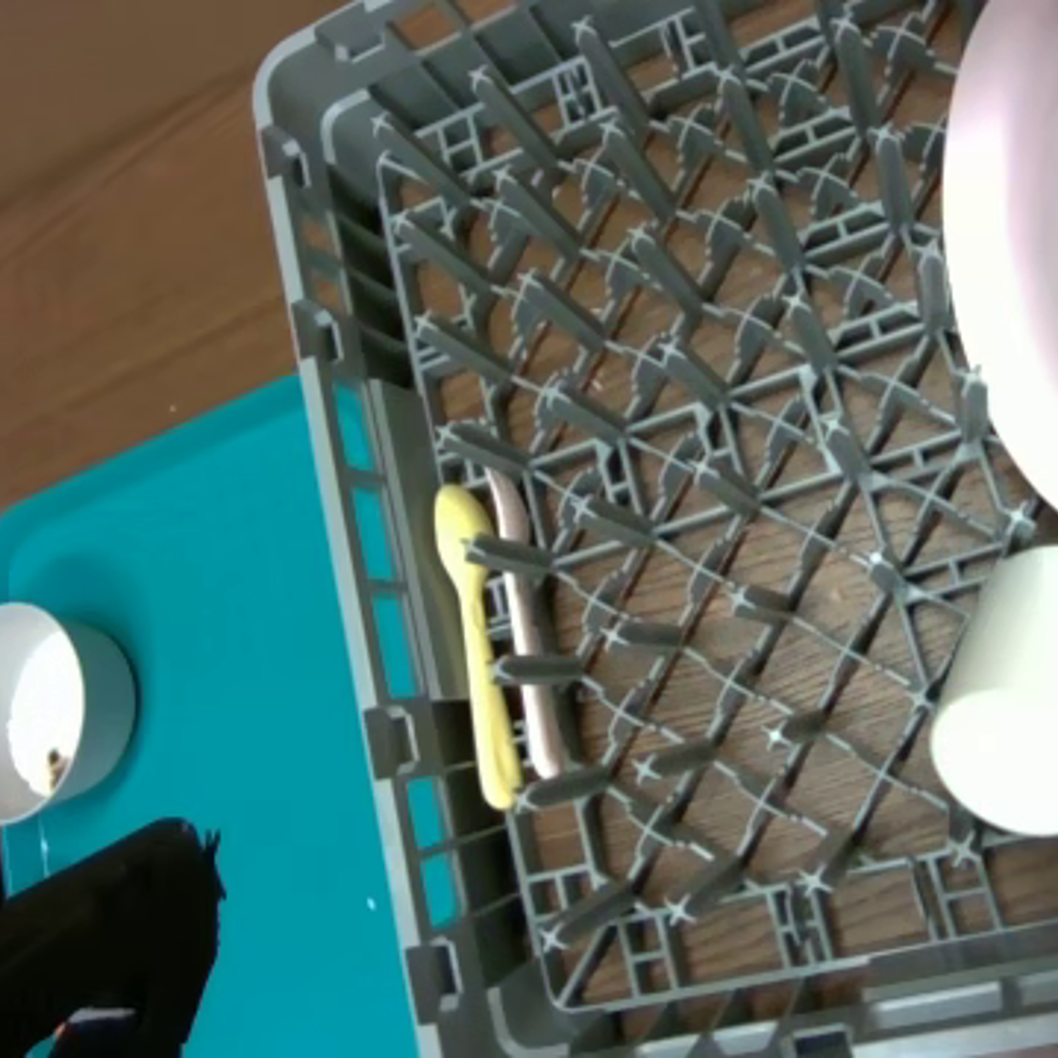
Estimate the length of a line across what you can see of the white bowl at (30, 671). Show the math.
Real span ≈ 11.9 cm
Opposite edges: (32, 606), (32, 812)
Span in pixels = 812 - 606 = 206 px
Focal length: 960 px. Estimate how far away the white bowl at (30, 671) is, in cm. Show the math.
Distance from the camera = focal length · real span / span in pixels = 960 · 11.9 / 206 = 55.5 cm
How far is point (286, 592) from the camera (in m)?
0.53
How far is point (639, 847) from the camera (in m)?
0.43
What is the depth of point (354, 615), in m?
0.40
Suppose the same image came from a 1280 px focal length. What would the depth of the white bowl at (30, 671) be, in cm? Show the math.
Distance from the camera = focal length · real span / span in pixels = 1280 · 11.9 / 206 = 73.9 cm
